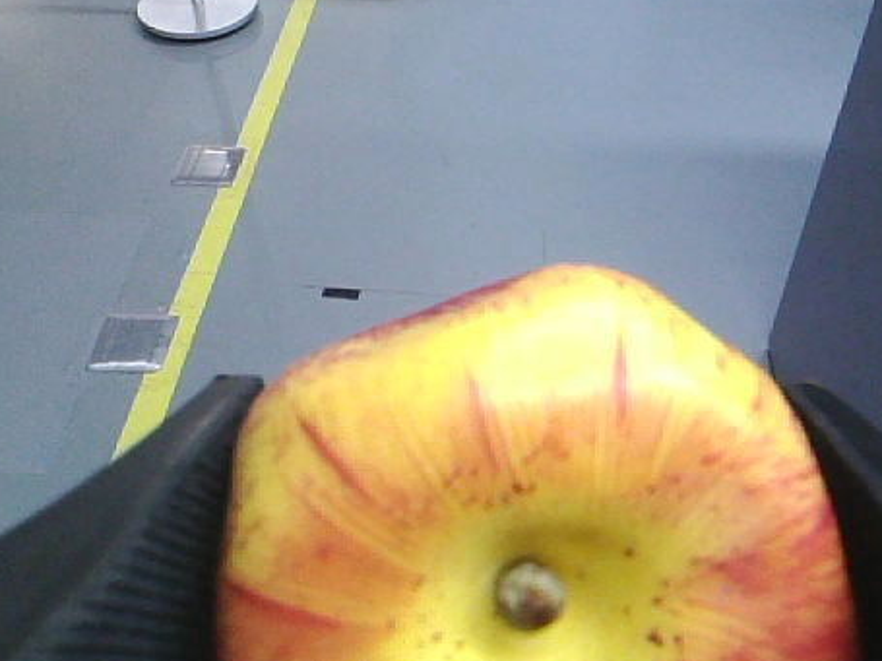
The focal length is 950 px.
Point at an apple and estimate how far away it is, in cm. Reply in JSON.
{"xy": [530, 493], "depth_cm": 8.9}
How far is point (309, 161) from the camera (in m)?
1.894
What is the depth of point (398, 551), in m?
0.088
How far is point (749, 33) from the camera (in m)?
2.245
